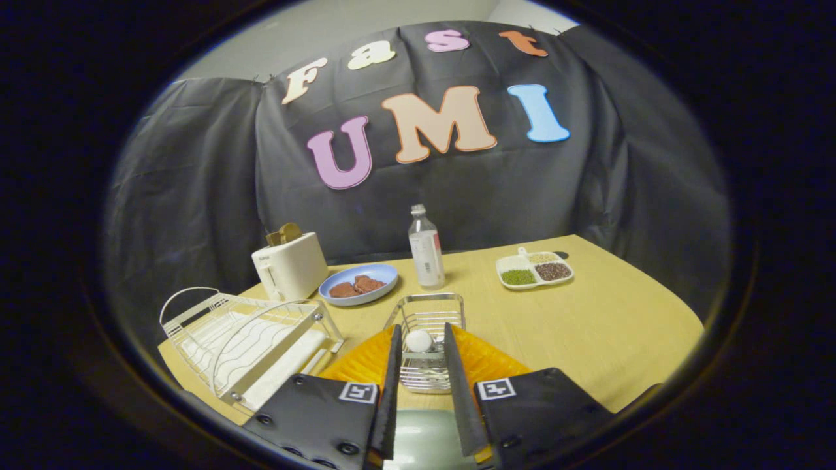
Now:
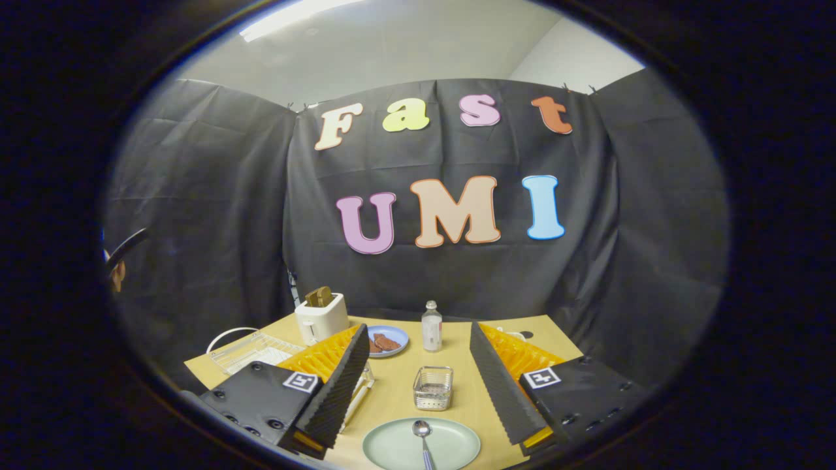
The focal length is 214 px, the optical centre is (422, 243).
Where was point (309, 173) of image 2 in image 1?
[278, 126]
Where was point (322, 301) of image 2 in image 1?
[286, 239]
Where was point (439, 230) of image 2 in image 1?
[422, 141]
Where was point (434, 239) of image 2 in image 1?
[417, 151]
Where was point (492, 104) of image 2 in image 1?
[459, 36]
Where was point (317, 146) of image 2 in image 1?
[284, 101]
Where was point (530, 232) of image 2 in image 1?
[531, 135]
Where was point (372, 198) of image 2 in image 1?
[343, 127]
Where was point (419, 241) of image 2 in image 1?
[401, 157]
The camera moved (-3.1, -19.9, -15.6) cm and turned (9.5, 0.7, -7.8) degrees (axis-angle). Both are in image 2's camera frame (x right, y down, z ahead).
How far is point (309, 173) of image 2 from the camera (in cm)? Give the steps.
Same point in image 1: (278, 126)
Lens distortion: too large to triangulate
Estimated depth ≈ 97.4 cm
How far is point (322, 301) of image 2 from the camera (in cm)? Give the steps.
Same point in image 1: (286, 239)
Lens distortion: too large to triangulate
Estimated depth ≈ 61.6 cm
